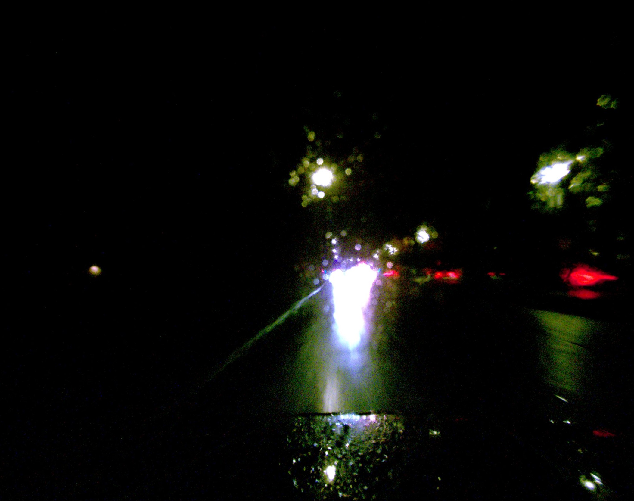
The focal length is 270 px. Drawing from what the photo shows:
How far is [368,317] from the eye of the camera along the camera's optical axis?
9525 mm

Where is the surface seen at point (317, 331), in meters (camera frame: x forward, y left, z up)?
(7.65, -0.03, -2.31)

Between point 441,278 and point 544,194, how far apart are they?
20708mm

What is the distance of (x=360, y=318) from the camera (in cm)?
941

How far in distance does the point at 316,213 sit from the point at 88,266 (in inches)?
1153

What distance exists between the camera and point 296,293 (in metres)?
21.2

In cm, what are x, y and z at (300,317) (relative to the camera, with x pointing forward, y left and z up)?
(1036, 60, -254)

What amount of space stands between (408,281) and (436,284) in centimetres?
777

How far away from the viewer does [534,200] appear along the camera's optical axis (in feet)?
129

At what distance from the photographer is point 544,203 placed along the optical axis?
121 feet

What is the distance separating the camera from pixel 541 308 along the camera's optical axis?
8.79m

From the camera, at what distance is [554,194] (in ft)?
115

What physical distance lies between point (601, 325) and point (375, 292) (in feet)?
47.1

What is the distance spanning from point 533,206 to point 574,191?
23.3 ft

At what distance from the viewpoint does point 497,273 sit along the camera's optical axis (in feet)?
101

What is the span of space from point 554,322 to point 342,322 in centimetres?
619

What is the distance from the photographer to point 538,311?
8741mm

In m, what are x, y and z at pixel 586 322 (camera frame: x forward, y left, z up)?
(6.89, -7.56, -1.99)
